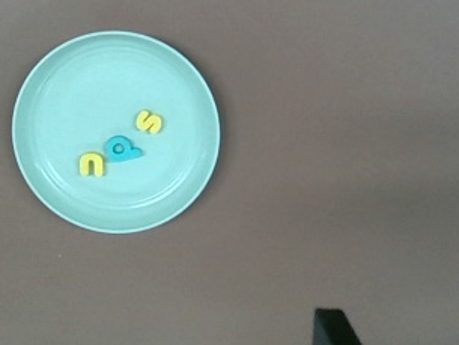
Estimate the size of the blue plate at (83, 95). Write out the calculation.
Actual span ≈ 19.9 cm
Edges: (12, 132), (218, 132)
Span in pixels = 218 - 12 = 206 px
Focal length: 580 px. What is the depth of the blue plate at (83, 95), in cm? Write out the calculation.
Depth = focal length · actual span / span in pixels = 580 · 19.9 / 206 = 56.0 cm
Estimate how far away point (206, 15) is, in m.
0.559
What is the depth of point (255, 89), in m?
0.572
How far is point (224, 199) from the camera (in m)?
0.595
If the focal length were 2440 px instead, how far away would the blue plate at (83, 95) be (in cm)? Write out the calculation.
Depth = focal length · actual span / span in pixels = 2440 · 19.9 / 206 = 235.7 cm
